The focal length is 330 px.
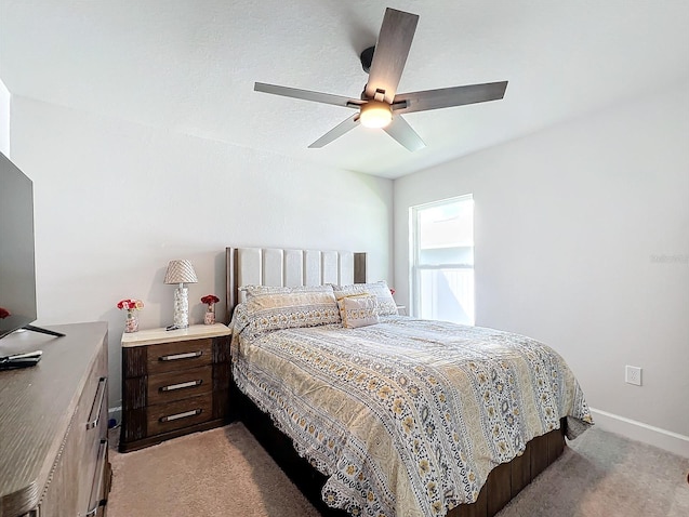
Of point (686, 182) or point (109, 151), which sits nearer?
point (686, 182)

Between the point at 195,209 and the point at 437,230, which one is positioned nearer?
the point at 195,209

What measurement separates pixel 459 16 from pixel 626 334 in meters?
2.55

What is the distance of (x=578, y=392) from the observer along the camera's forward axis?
6.89ft

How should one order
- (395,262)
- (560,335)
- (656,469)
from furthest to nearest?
1. (395,262)
2. (560,335)
3. (656,469)

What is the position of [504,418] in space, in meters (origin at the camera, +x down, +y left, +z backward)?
(0.80, -0.81, -1.65)

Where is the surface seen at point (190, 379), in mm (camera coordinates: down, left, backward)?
(918, 1169, -2494)

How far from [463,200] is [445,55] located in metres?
2.10

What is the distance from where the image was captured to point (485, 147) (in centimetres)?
343

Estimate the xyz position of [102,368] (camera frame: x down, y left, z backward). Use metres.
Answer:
(0.53, 1.17, -1.59)

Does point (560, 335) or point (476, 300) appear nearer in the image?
point (560, 335)

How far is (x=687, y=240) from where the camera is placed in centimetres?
225

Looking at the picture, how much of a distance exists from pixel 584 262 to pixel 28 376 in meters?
3.46

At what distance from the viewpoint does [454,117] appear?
2.74m

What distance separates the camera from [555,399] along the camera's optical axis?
6.43 feet

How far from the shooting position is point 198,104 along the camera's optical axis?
8.27 ft

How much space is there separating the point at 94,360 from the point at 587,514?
2.39 meters

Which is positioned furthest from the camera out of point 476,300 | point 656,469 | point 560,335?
point 476,300

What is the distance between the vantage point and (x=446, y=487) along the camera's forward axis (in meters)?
1.32

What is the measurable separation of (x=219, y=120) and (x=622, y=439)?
4.03 meters

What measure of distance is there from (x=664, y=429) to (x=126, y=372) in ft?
12.5

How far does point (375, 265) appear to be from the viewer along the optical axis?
4.42 m

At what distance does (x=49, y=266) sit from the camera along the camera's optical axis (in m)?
2.48
